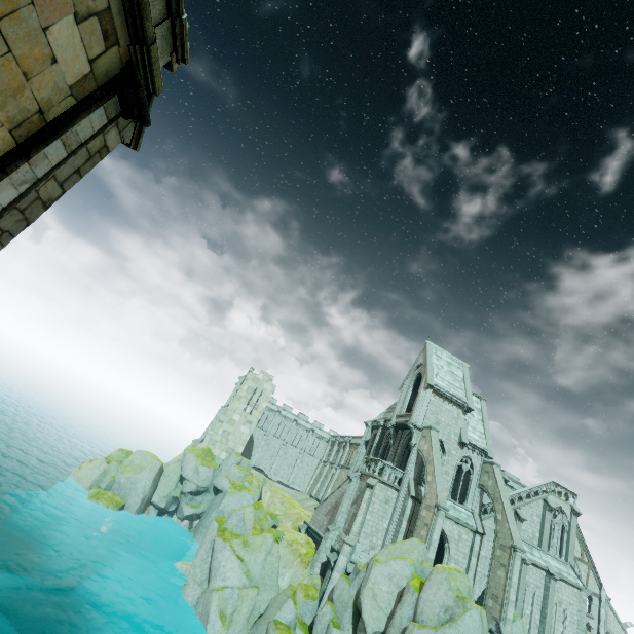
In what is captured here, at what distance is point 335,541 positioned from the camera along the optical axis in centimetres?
2764

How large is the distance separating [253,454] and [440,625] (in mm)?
46295

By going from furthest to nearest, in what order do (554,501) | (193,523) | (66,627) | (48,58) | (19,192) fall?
(193,523)
(554,501)
(66,627)
(19,192)
(48,58)

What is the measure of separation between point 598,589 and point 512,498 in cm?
1513

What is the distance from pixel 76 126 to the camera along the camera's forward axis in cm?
534

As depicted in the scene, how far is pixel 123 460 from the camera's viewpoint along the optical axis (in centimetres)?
4004

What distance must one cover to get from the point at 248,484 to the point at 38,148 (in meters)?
43.9

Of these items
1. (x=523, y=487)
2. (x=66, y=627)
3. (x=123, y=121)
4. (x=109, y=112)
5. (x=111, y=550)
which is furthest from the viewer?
(x=523, y=487)

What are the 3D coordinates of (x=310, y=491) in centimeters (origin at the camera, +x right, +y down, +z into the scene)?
(-103, 3074, 5776)

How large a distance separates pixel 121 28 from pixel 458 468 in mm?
38478

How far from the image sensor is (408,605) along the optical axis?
1806cm

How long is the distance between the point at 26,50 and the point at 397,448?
3478 centimetres

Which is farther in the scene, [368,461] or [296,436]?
[296,436]

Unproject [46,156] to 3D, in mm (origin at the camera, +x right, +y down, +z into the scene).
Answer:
(-4197, -2490, 5142)

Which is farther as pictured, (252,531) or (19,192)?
(252,531)

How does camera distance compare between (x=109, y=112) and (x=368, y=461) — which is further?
(x=368, y=461)

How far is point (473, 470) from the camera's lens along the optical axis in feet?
100

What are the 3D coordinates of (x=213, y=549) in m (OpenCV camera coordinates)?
(-8.13, 18.26, 25.85)

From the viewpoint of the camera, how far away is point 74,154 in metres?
5.55

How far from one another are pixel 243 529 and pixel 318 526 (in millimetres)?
9870

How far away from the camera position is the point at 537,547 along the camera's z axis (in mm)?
30247

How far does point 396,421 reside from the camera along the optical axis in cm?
3331

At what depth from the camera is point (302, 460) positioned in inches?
2393
